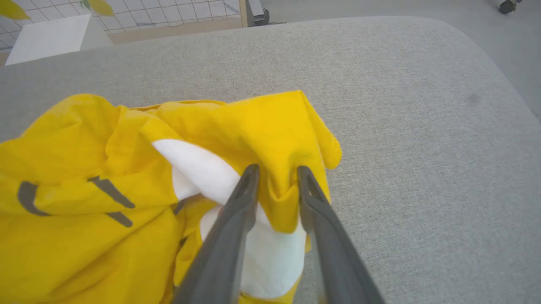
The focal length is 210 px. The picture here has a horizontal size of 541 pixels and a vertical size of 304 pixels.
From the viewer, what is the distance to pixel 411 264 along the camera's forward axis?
159 mm

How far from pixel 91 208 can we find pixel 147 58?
0.644 ft

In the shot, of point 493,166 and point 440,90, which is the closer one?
point 493,166

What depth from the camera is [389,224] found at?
168 millimetres

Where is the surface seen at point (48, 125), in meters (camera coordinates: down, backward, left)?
(-0.015, -0.113, 0.128)

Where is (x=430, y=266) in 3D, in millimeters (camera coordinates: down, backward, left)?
(91, -160, -127)

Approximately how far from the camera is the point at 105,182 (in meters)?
0.109

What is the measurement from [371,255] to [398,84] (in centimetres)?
18.7

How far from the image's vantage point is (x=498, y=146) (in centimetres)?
21.4

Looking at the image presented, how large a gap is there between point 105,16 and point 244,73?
727 mm

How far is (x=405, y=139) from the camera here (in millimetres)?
204

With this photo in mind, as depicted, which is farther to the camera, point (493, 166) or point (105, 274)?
point (493, 166)

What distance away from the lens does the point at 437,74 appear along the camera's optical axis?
0.249 m

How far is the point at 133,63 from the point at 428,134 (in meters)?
0.329

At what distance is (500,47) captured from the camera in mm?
823

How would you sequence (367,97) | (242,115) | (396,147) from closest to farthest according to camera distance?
(242,115), (396,147), (367,97)

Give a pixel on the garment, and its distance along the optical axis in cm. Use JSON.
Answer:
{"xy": [85, 148], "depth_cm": 11.9}

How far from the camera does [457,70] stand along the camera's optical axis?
10.15 inches
